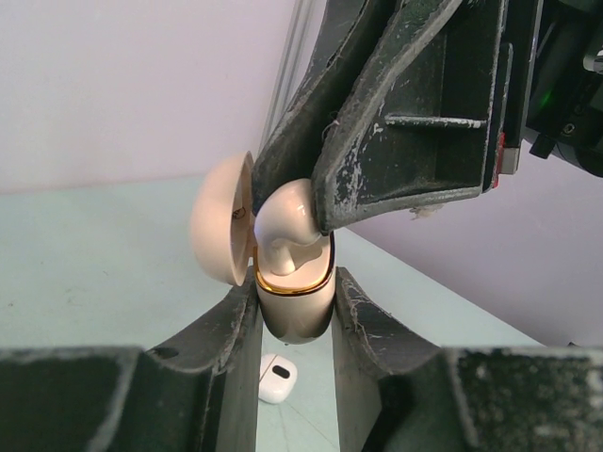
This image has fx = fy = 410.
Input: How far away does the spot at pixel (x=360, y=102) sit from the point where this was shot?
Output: about 9.9 cm
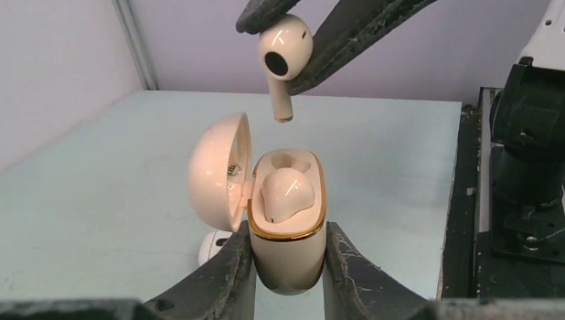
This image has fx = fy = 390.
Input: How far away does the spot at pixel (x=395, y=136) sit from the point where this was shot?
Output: about 59.2 cm
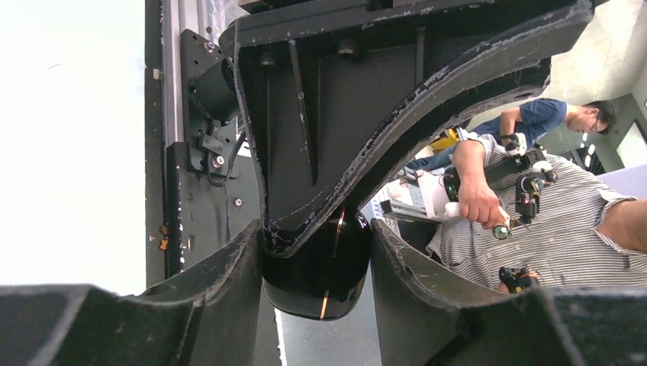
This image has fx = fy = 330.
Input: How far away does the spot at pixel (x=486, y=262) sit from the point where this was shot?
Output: about 87.7 cm
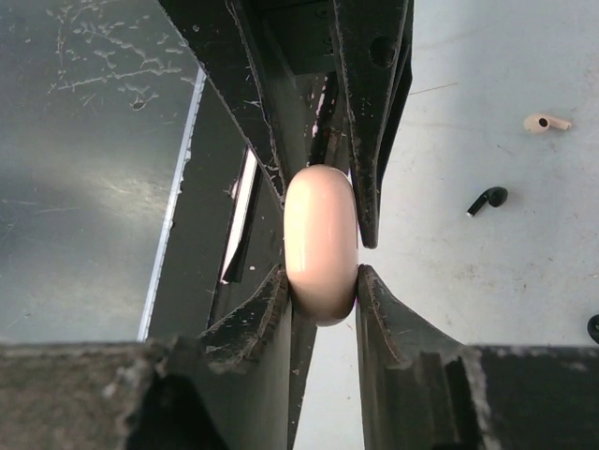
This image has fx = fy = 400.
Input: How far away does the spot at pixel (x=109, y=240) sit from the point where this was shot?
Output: about 39.8 cm
